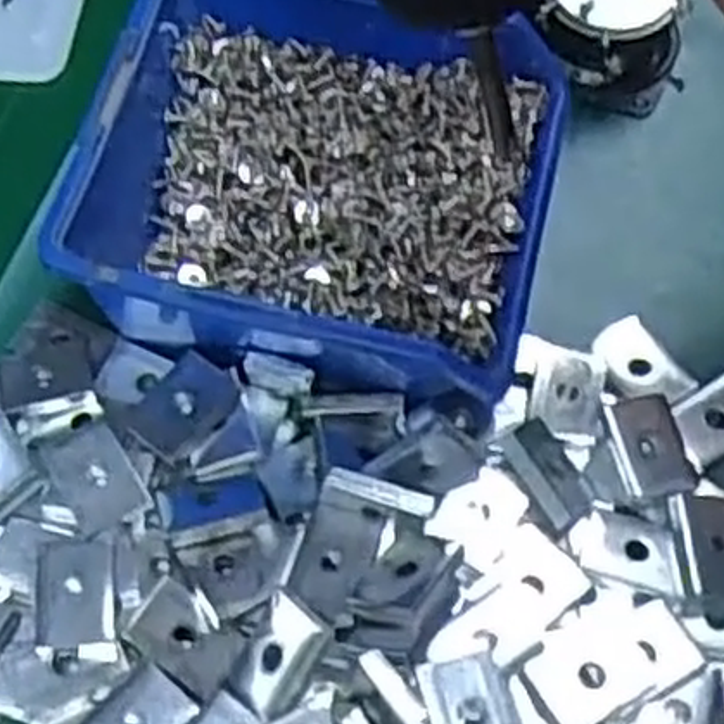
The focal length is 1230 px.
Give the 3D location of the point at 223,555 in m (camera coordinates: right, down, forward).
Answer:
(-0.035, 0.050, 0.313)

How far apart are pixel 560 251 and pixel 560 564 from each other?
10.3 cm

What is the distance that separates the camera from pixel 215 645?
0.31m

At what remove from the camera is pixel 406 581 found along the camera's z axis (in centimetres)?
30.6

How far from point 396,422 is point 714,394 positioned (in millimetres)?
92

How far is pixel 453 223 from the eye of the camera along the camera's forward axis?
337mm

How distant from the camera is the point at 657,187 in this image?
39.4 cm

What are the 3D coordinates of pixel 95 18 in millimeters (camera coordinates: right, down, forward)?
(-118, -153, 540)

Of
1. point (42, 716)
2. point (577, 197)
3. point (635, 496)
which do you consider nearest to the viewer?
point (42, 716)

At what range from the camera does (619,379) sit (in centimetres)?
35.2

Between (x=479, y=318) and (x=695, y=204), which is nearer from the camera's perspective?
(x=479, y=318)

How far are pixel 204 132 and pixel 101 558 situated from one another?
12.8 centimetres

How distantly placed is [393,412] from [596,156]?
12.1 centimetres

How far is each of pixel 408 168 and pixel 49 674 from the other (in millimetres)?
167

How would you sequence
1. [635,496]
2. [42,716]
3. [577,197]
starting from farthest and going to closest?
1. [577,197]
2. [635,496]
3. [42,716]

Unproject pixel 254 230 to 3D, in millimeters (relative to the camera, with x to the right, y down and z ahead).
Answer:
(-30, -37, 345)

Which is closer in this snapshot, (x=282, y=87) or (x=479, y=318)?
(x=479, y=318)

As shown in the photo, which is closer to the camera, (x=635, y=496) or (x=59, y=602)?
(x=59, y=602)

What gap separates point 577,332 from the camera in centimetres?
36.2

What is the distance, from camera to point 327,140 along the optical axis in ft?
1.15

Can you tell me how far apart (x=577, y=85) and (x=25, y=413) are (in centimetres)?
20.4

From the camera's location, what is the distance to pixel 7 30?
0.42 meters

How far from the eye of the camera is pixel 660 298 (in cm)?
37.2
